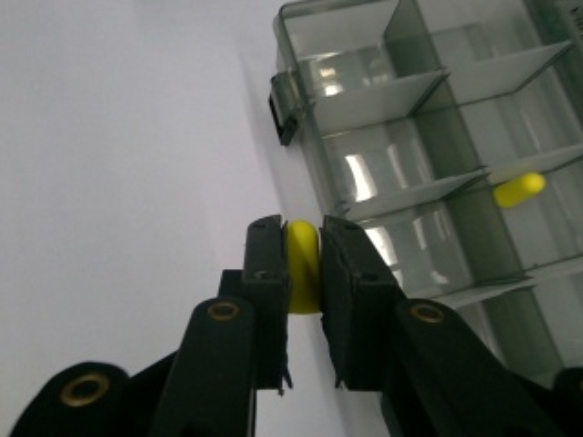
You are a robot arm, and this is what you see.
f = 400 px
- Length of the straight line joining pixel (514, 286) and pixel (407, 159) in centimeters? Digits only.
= 8.3
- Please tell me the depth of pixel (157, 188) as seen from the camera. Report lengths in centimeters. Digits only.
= 19.9
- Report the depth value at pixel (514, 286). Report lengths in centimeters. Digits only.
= 16.0
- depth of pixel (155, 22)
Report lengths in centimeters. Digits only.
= 22.0
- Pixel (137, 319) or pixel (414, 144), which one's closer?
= pixel (137, 319)
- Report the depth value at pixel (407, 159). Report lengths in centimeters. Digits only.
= 21.3
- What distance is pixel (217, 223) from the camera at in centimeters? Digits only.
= 19.8
